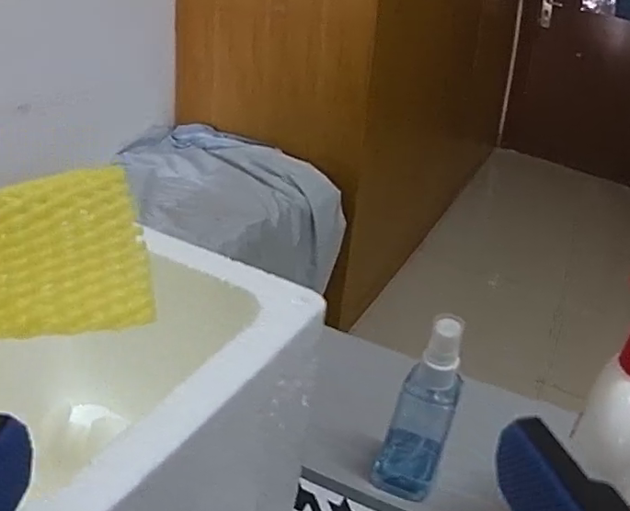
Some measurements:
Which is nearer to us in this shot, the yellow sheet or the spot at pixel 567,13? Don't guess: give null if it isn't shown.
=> The yellow sheet
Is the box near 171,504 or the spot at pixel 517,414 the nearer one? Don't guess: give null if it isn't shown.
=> The box near 171,504
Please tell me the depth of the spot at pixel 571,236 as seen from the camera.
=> 2.54 m
